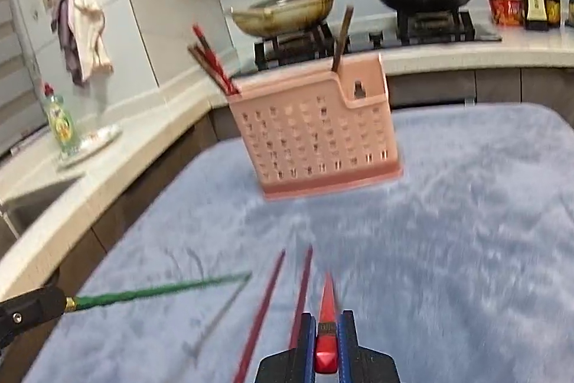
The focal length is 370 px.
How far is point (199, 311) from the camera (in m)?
0.341
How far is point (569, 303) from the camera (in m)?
0.241
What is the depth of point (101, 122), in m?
0.955
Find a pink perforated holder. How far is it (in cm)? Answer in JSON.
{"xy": [311, 137], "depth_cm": 42.2}
